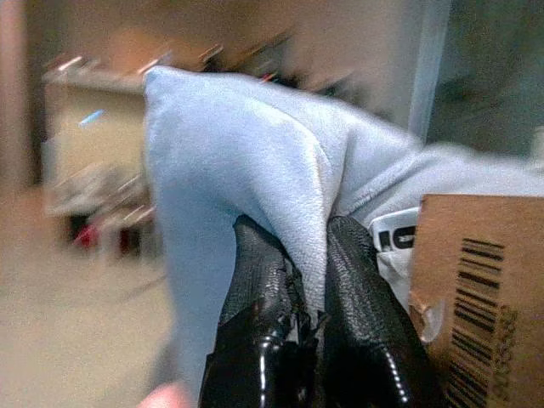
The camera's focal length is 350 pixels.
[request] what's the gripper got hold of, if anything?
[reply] A pale bluish-white cloth
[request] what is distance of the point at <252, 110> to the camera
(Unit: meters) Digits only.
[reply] 0.100
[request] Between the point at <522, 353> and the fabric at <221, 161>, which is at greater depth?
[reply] fabric at <221, 161>
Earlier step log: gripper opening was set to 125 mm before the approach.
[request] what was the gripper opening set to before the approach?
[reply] It was set to 125 mm.
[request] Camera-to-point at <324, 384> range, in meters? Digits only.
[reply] 0.063
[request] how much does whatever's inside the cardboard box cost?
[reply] Can't tell the price of the contents from this photo.
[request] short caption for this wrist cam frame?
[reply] Gripper holding pale cloth indoors
